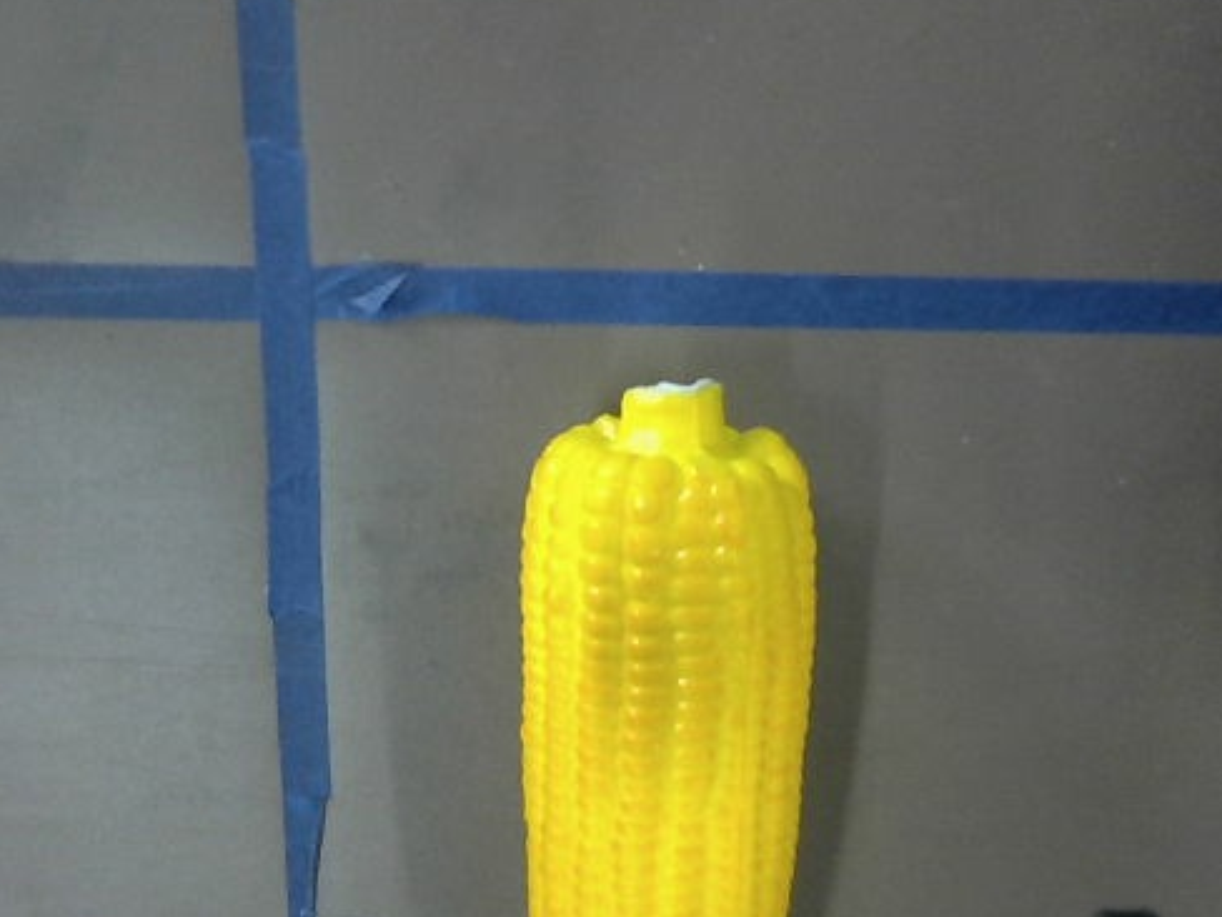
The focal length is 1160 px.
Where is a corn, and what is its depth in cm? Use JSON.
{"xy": [669, 547], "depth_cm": 18.2}
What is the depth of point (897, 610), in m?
0.230
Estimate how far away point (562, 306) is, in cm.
21.3
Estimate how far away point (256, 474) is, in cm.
22.0
